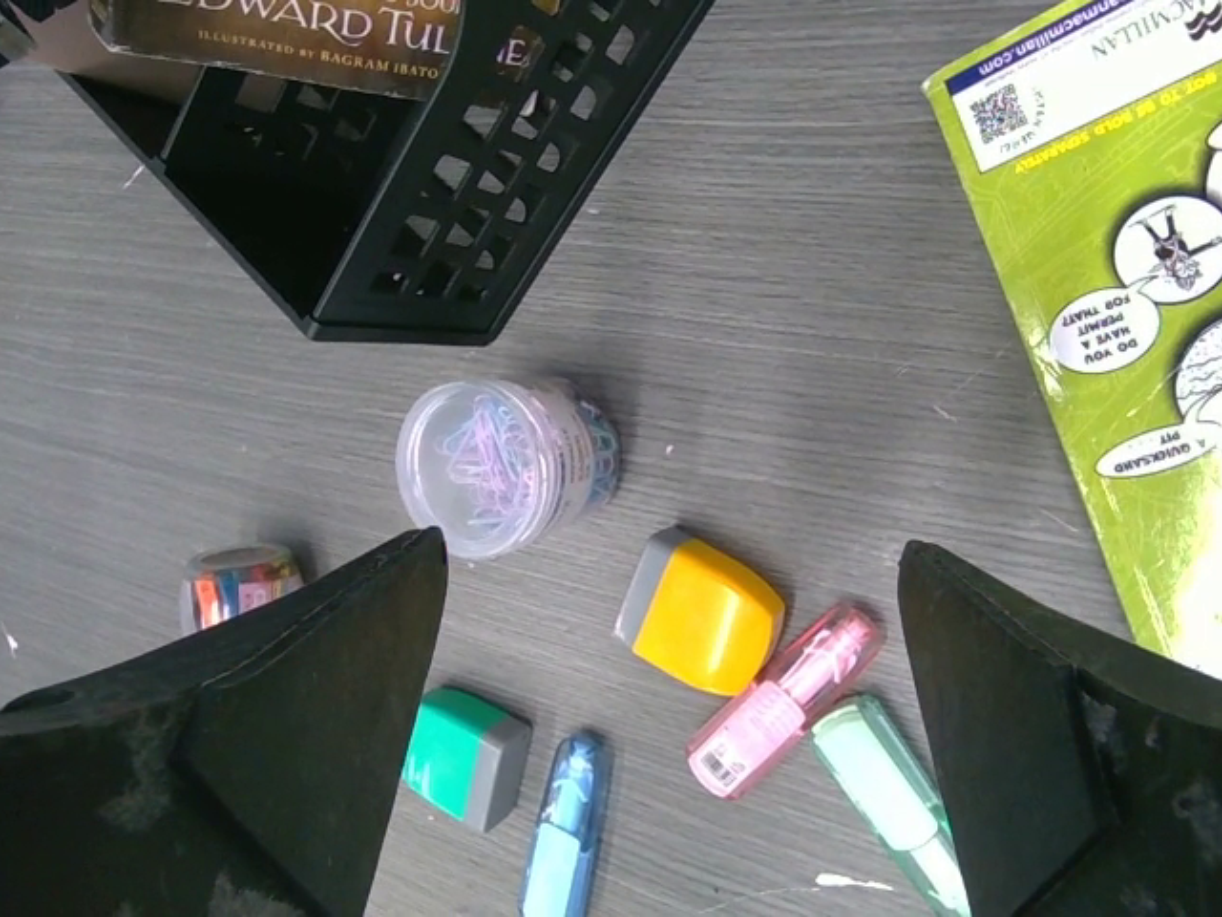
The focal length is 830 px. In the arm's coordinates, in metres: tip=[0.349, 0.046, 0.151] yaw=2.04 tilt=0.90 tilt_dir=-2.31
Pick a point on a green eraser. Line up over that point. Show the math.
Green eraser: pixel (472, 736)
Where the gripper would land: (838, 489)
Gap right in the image ≈ -0.138 m
Gap up in the image ≈ -0.103 m
Image right, in the arm's axes = (cos(yaw), sin(yaw)) = (cos(2.04), sin(2.04)) = (-0.452, 0.892)
Image up, in the arm's axes = (-sin(yaw), cos(yaw)) = (-0.892, -0.452)
Move = gap right · image right + gap up · image up = -0.138 · (-0.452, 0.892) + (-0.103) · (-0.892, -0.452) = (0.154, -0.077) m
New position = tip + move = (0.349, 0.046) + (0.154, -0.077) = (0.503, -0.031) m
Distance to move = √(0.154² + (-0.077)²) = 0.172 m
Already lined up (within 0.02 m)? 0.172 ≥ 0.02, so no
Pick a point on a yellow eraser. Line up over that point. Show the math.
Yellow eraser: pixel (703, 610)
Where the gripper would land: (838, 489)
Gap right in the image ≈ -0.040 m
Gap up in the image ≈ -0.040 m
Image right, in the arm's axes = (cos(yaw), sin(yaw)) = (cos(2.04), sin(2.04)) = (-0.452, 0.892)
Image up, in the arm's axes = (-sin(yaw), cos(yaw)) = (-0.892, -0.452)
Move = gap right · image right + gap up · image up = -0.040 · (-0.452, 0.892) + (-0.040) · (-0.892, -0.452) = (0.054, -0.018) m
New position = tip + move = (0.349, 0.046) + (0.054, -0.018) = (0.403, 0.028) m
Distance to move = √(0.054² + (-0.018)²) = 0.057 m
Already lined up (within 0.02 m)? 0.057 ≥ 0.02, so no
